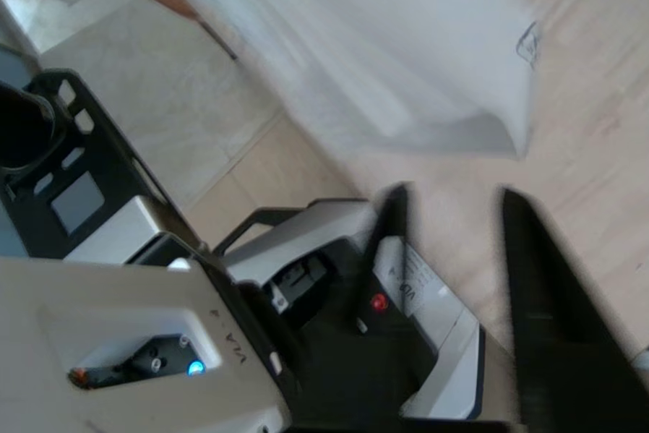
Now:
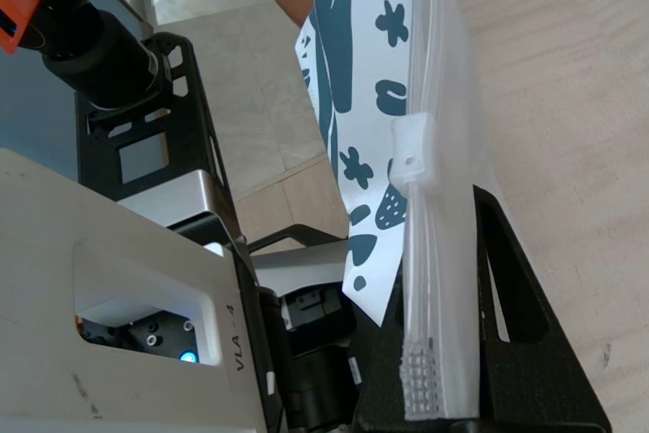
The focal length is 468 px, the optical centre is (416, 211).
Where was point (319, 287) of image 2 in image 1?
[301, 259]
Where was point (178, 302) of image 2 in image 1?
[164, 325]
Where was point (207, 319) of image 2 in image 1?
[196, 330]
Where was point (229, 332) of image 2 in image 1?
[221, 334]
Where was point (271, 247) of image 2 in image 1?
[241, 239]
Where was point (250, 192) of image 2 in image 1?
[204, 193]
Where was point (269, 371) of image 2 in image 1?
[272, 353]
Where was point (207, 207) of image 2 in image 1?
[158, 228]
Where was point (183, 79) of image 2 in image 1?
[84, 113]
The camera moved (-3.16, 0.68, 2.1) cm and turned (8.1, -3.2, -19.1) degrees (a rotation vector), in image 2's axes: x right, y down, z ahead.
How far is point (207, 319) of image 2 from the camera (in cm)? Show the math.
In image 1: (196, 330)
Lens distortion: small
Corrected for the turn = (196, 330) rotated by (-8.1, 3.2, 19.1) degrees = (182, 321)
Shift in x = 182 - 207 = -25 px
Pixels from centre = 182 - 416 = -234 px
Depth = (focal length * move right - pixels from centre * move ahead) / shift = (468 * (-3.16) - (-234) * 2.1) / (-25) = (-1478.88 - (-491.4)) / (-25) = -987.48 / (-25) = 39.5 cm
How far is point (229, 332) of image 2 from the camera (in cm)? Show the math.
In image 1: (221, 334)
Lens distortion: small
Corrected for the turn = (221, 334) rotated by (-8.1, 3.2, 19.1) degrees = (203, 334)
Shift in x = 203 - 229 = -26 px
Pixels from centre = 203 - 416 = -213 px
Depth = (focal length * move right - pixels from centre * move ahead) / shift = (468 * (-3.16) - (-213) * 2.1) / (-26) = (-1478.88 - (-447.3)) / (-26) = -1031.58 / (-26) = 39.7 cm
